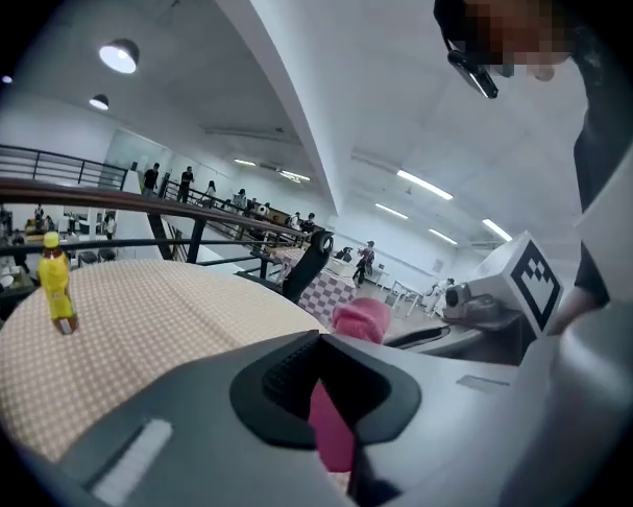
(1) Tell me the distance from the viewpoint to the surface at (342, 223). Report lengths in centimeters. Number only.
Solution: 467
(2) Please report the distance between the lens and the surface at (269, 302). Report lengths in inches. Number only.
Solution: 23
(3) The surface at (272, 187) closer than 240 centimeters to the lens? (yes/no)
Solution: No.
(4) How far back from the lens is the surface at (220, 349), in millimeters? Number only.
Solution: 293
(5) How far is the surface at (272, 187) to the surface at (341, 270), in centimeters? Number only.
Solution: 378
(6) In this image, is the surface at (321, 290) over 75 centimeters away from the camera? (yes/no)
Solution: Yes.
